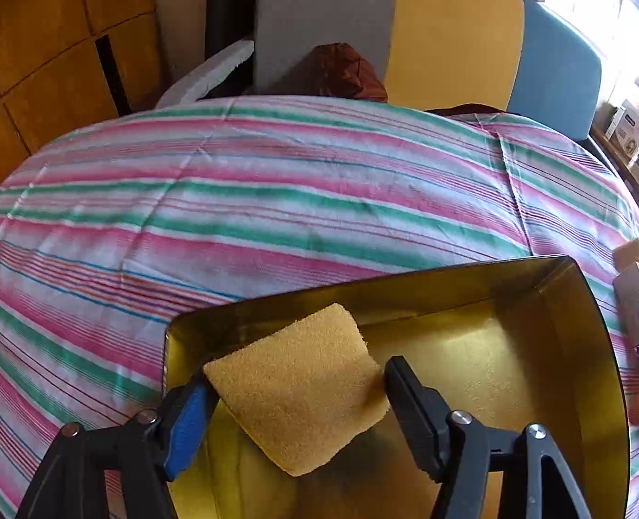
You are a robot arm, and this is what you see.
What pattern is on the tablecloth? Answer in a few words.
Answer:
Multicoloured stripes
what's the gap in depth from the spot at pixel 284,281 to the spot at pixel 259,91
Answer:
About 54 cm
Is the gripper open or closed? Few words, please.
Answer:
Open
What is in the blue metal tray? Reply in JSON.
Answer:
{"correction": "the tray is gold, not blue", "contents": "a yellowish sponge-like square"}
Depth to the yellow sponge seen at 295,388, please.
Answer:
About 10 cm
how far is the yellow sponge seen at 295,388 from the spot at pixel 260,223 in real life
Answer:
About 14 cm
Tell me the distance from the viewpoint to the spot at pixel 302,387.
Answer:
About 10 cm
